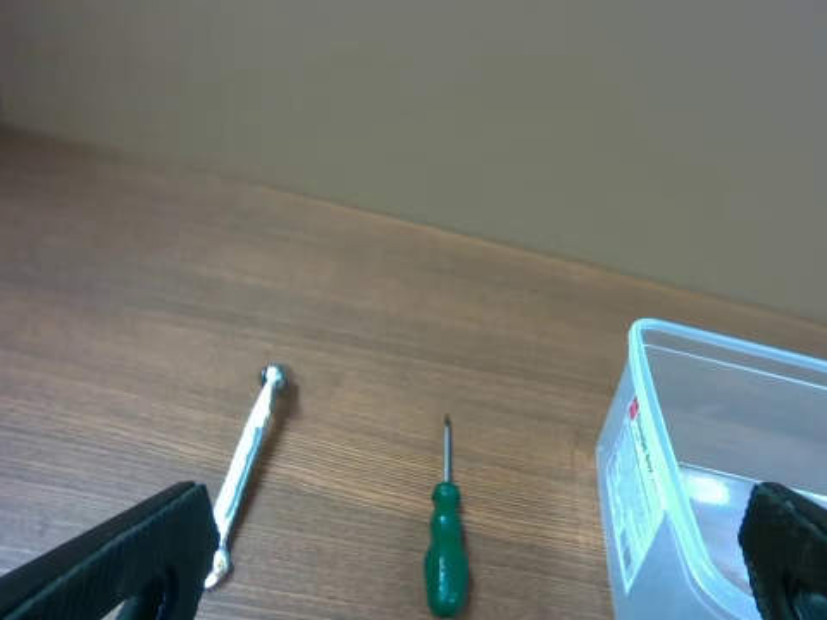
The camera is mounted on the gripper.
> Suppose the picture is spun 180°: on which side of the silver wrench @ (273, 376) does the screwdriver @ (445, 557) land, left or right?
left
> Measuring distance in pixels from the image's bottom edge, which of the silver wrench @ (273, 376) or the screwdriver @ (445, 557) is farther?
the silver wrench
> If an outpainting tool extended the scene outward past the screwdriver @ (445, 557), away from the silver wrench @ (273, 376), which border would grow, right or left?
right
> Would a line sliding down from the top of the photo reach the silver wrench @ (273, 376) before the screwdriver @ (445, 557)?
yes
